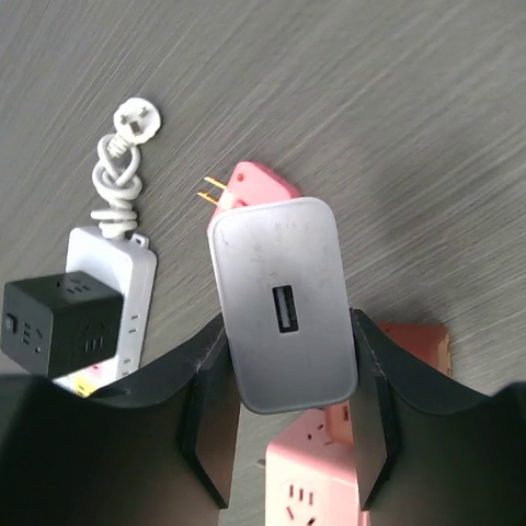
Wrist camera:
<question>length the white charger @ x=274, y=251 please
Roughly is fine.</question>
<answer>0.06 m</answer>
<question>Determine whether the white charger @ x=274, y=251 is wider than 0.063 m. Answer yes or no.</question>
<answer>No</answer>
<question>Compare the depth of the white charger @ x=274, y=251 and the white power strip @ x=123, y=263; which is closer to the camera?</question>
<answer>The white charger</answer>
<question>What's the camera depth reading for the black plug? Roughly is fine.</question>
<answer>0.29 m</answer>
